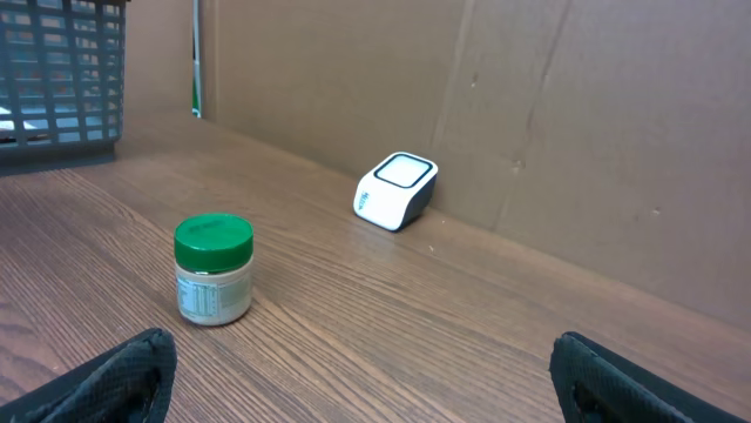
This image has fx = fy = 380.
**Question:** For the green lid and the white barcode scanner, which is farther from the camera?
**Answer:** The white barcode scanner.

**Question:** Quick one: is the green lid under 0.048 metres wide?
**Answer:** No.

